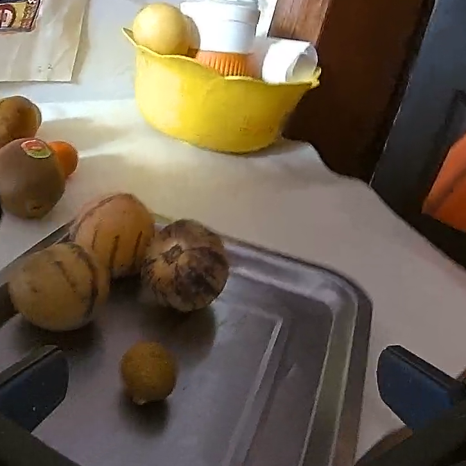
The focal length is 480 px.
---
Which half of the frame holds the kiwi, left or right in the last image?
Left.

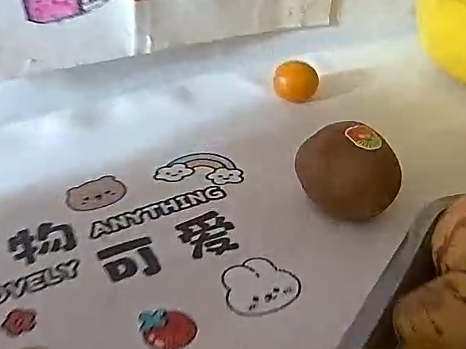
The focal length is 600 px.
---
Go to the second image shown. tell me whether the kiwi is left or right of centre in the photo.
Right.

